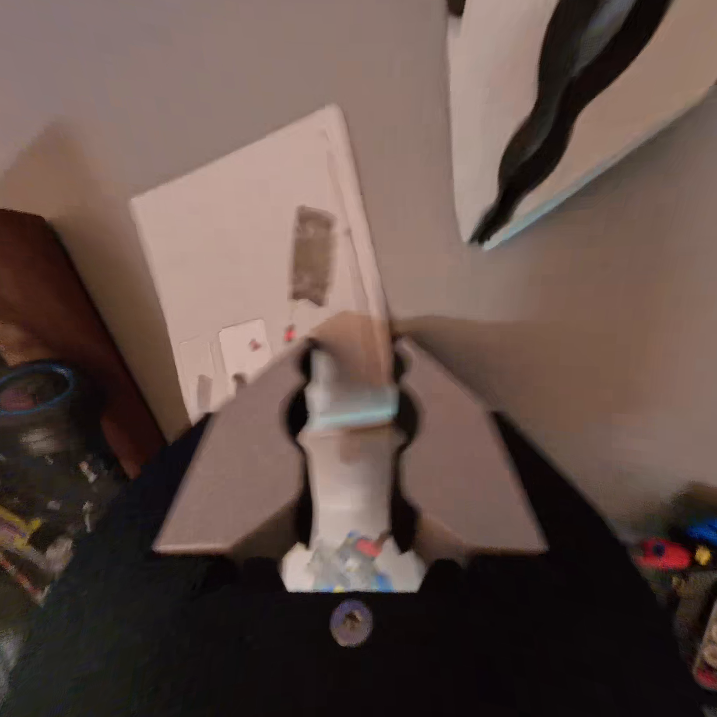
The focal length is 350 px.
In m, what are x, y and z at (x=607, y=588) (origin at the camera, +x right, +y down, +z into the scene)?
(0.041, 0.038, 0.056)

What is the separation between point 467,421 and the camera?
0.303 ft

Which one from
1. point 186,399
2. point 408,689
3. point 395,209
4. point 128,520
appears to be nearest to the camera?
point 408,689

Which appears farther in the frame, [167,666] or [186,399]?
[186,399]

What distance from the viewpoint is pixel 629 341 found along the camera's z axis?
131 millimetres

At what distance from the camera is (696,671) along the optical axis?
0.116 m

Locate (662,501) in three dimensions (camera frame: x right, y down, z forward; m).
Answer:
(0.119, 0.057, 0.136)

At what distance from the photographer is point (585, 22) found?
0.383ft

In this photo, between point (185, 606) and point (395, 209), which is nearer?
point (185, 606)

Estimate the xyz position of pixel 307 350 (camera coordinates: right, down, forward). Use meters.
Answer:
(-0.018, -0.002, 0.126)

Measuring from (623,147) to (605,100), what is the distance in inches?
0.52

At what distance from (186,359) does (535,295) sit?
16.7cm

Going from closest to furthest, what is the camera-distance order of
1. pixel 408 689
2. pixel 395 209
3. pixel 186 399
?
pixel 408 689
pixel 395 209
pixel 186 399

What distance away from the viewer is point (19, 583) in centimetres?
12.0

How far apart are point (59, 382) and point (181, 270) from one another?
7.5 cm

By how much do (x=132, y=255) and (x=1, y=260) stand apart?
5.1 cm

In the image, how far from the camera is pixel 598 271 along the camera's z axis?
0.130 metres

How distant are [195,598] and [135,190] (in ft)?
0.616

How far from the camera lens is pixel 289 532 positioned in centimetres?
6.8

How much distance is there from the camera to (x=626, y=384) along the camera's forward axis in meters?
0.133

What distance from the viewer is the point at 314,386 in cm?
16.0

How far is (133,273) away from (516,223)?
17.9 centimetres

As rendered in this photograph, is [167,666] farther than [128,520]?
No
